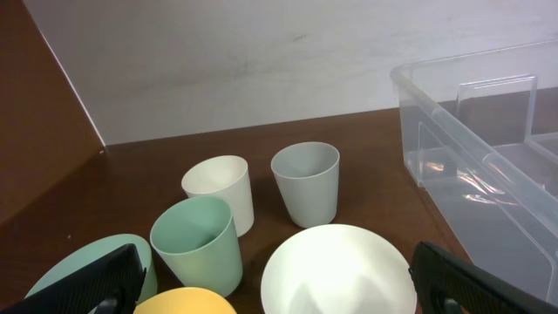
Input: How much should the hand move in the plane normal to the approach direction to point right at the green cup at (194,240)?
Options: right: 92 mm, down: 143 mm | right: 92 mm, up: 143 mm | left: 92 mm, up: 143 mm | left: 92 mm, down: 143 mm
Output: left: 92 mm, down: 143 mm
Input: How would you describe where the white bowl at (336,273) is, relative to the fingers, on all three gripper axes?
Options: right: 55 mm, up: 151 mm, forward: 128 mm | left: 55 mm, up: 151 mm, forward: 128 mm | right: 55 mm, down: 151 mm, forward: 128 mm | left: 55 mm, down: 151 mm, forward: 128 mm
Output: right: 55 mm, down: 151 mm, forward: 128 mm
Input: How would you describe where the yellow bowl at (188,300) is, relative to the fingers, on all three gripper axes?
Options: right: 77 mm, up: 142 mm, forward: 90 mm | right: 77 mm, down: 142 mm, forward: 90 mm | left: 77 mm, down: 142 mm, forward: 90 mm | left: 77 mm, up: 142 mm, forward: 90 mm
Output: left: 77 mm, down: 142 mm, forward: 90 mm
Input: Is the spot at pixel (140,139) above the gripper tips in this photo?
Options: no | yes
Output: yes
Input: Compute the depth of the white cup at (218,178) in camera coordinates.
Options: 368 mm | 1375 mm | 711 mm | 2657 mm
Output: 368 mm
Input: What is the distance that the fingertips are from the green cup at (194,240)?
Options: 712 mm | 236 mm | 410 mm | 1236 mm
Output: 236 mm
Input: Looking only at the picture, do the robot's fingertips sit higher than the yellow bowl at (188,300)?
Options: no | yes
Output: yes
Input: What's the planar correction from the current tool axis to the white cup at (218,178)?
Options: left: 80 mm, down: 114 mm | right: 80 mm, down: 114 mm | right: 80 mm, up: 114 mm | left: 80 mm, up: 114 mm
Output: left: 80 mm, down: 114 mm
